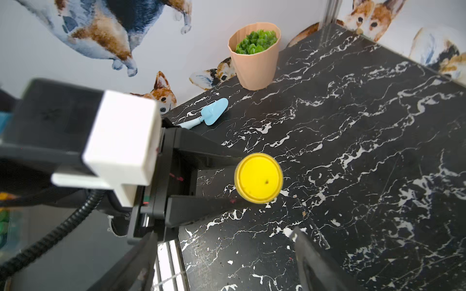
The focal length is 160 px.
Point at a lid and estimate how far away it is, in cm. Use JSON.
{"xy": [259, 178], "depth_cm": 11.4}
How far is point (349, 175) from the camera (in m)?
0.32
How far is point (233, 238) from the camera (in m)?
0.33
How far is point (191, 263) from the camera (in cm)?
32.2
